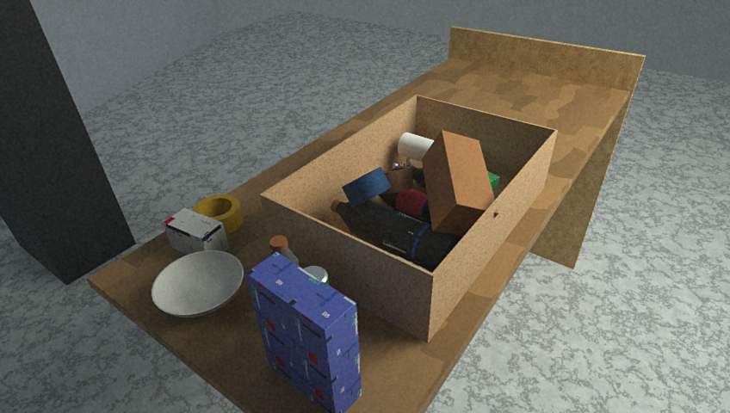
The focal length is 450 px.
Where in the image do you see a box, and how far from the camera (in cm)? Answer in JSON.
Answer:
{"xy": [456, 183], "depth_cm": 89.1}

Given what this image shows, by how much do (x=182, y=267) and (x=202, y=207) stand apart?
19.5 centimetres

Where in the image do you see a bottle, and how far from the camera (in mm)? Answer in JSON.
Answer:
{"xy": [397, 232], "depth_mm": 951}

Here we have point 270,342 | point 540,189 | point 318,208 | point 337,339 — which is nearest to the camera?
point 337,339

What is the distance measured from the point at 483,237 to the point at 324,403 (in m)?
0.421

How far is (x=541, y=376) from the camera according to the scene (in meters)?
1.760

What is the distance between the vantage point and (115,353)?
1907 millimetres

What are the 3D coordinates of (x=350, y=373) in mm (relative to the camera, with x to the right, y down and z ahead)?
(-21, 251, 683)

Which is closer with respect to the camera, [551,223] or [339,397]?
[339,397]

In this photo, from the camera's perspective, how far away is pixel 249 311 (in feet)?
2.933

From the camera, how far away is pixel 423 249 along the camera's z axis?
0.918 meters

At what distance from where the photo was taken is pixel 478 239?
0.857 meters

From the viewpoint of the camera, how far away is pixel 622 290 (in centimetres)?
209.9

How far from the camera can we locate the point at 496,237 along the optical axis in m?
0.964

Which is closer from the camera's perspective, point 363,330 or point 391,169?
point 363,330

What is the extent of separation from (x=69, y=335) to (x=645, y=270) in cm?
266.4

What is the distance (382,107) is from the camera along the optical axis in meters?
1.634

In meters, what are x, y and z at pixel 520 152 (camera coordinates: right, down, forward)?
(0.405, -0.140, 1.185)

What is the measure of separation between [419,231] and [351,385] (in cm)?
34.9
